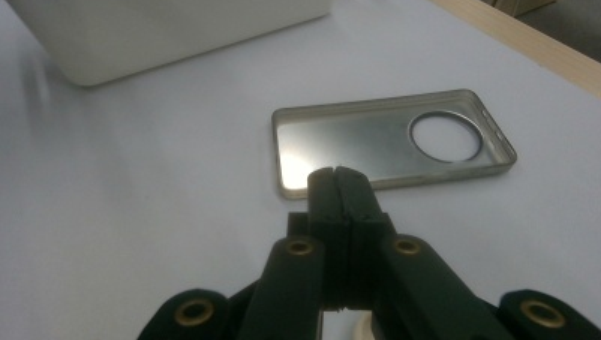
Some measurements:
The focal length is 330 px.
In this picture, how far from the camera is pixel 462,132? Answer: About 25.1 cm
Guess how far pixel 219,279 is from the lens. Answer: About 18.3 cm
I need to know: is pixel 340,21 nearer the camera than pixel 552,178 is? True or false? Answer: False
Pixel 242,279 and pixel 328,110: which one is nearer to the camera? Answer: Pixel 242,279
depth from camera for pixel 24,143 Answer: About 24.2 cm
